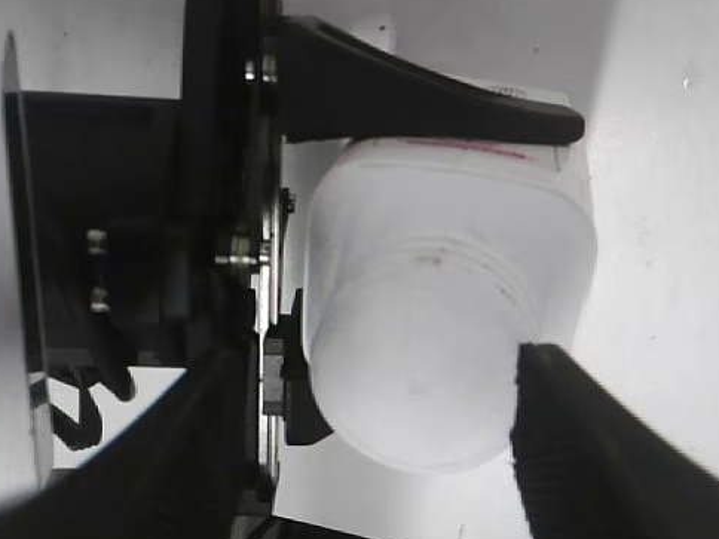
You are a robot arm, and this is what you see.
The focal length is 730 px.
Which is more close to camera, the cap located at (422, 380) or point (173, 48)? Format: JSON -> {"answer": "cap located at (422, 380)"}
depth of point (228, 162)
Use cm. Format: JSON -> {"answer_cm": 15.8}
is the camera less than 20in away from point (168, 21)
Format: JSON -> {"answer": true}
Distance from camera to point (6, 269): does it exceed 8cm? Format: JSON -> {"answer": true}
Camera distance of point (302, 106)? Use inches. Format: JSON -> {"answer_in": 6.0}
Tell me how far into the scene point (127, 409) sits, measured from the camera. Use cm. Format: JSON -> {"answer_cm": 32.7}
